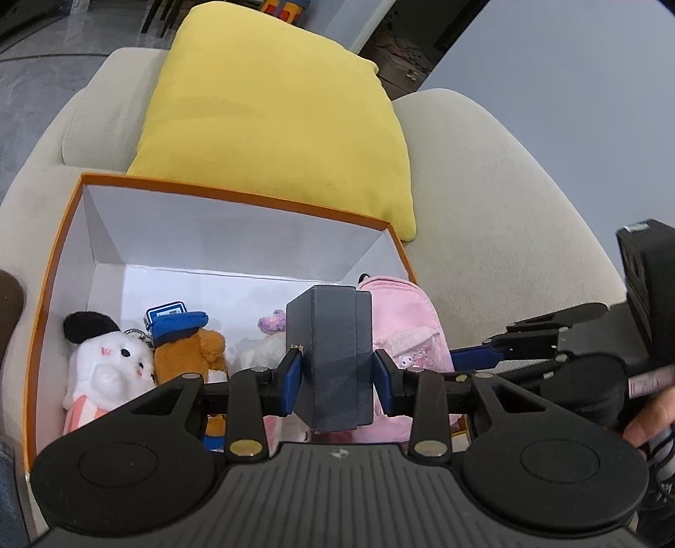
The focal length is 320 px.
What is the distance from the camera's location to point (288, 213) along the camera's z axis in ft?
0.87

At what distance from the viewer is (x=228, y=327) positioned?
10.82 inches

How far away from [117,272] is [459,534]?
317 mm

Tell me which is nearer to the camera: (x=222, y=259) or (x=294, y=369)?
(x=294, y=369)

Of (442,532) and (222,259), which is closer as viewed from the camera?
(442,532)

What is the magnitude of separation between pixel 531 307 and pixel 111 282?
467mm

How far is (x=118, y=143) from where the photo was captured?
1.153 feet

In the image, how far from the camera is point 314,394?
12.8 centimetres

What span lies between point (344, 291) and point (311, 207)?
0.495 feet

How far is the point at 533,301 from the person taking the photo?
0.35 metres

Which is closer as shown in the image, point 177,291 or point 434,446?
point 434,446

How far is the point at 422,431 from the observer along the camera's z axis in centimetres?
6.8

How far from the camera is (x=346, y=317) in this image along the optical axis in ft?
0.44

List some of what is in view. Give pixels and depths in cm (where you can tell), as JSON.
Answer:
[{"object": "grey box", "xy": [330, 358], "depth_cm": 13.1}, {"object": "small purple-topped toy", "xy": [272, 323]}, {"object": "orange box", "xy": [236, 204], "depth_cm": 24.0}]

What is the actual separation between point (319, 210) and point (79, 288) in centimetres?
21.9

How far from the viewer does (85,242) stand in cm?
19.4

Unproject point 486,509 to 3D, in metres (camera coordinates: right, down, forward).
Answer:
(0.025, 0.040, 0.043)

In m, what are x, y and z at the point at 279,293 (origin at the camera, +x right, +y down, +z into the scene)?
(-0.073, 0.008, 0.324)
